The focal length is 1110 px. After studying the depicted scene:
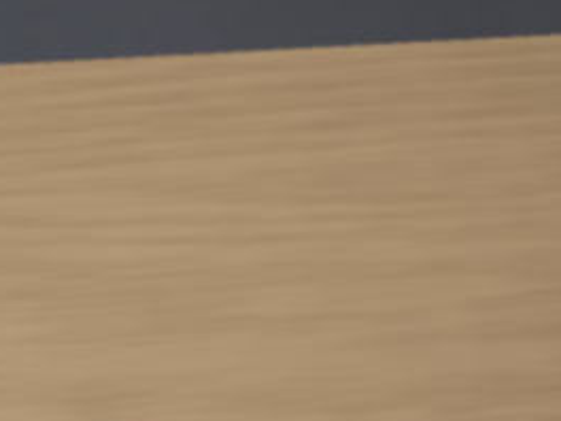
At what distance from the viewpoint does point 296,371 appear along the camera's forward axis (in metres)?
0.34

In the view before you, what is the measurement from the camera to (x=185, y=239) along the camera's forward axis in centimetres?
34.1

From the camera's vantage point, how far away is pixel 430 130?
0.37 metres

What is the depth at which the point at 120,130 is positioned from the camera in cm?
34.6

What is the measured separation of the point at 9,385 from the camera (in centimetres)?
31.8

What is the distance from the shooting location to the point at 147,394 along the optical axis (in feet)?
1.07
